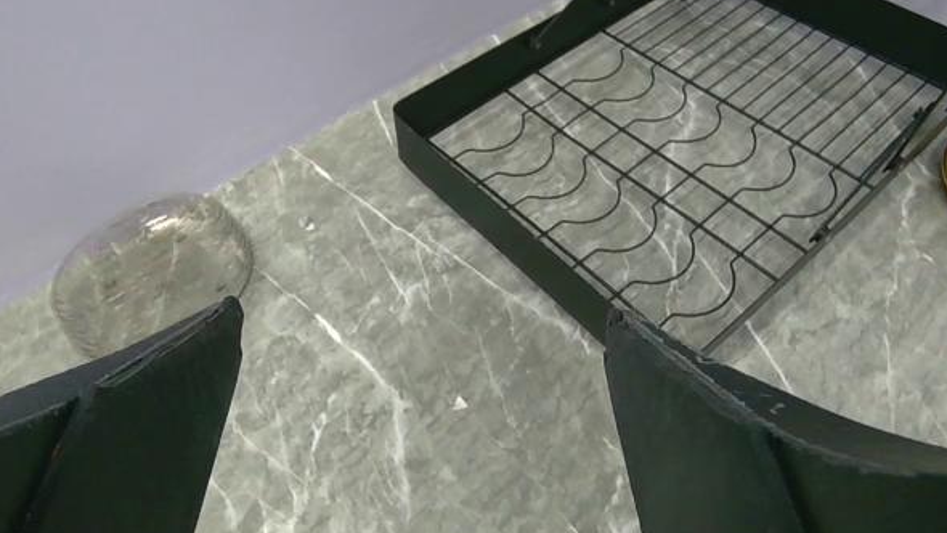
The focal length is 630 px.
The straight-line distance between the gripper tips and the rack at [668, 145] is 16.9 inches.
